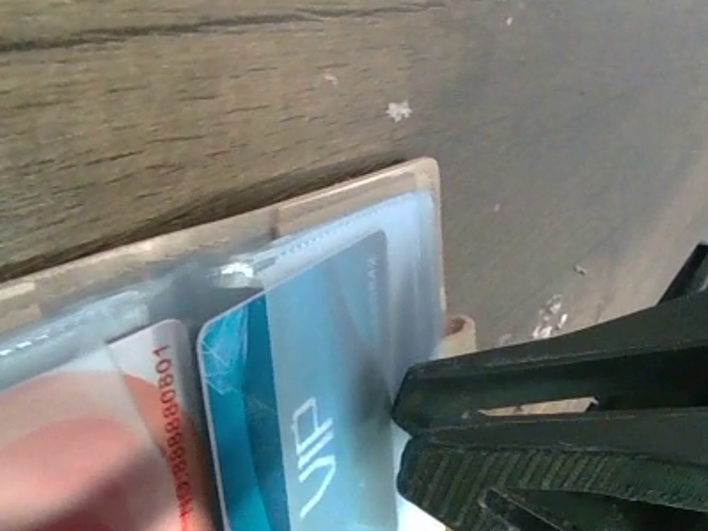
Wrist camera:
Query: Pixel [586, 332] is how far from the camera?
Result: 143 mm.
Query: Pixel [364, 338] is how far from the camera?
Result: 133 mm.
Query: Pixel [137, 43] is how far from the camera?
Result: 95 mm.
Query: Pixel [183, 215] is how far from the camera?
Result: 105 mm.
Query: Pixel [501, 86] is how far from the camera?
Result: 195 mm.
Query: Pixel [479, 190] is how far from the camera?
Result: 192 mm.
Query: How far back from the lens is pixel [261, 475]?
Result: 109 mm.
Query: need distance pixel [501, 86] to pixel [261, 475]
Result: 130 mm.
